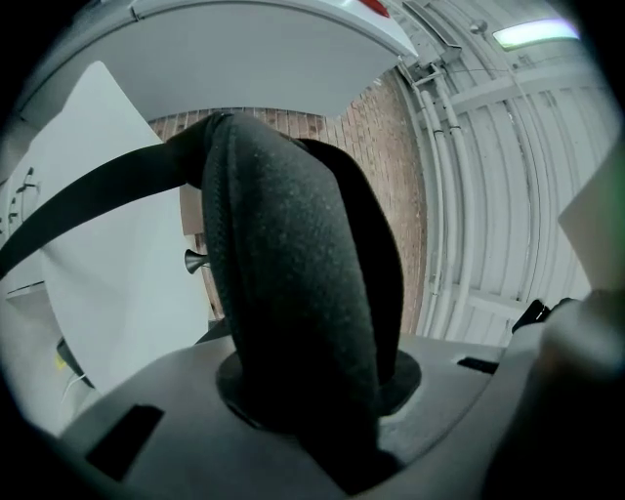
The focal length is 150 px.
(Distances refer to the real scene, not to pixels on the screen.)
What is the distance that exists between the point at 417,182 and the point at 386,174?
0.453 meters

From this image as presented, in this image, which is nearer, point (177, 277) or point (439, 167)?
point (177, 277)

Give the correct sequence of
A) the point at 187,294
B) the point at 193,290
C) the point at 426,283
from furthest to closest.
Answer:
the point at 426,283, the point at 193,290, the point at 187,294

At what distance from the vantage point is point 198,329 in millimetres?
424

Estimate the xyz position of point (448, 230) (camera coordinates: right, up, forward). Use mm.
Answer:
(1201, 144, 1042)

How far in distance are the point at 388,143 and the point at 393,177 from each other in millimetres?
285

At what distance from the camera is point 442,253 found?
3.686ft

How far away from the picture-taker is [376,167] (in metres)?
0.909

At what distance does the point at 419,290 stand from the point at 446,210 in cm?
83.3

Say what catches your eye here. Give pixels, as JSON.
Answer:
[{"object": "thick padded black shoulder strap", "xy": [284, 293]}]

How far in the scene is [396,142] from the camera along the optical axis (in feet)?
3.214

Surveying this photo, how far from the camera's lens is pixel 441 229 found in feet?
3.537

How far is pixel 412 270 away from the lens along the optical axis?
1.202 meters

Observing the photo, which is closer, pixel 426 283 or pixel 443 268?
pixel 443 268

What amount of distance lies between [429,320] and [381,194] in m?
1.465

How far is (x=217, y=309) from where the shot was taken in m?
0.628

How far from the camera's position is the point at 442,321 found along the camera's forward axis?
114.1 cm

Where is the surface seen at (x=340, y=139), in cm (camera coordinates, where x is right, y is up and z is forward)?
(16.3, 66.4, 78.2)
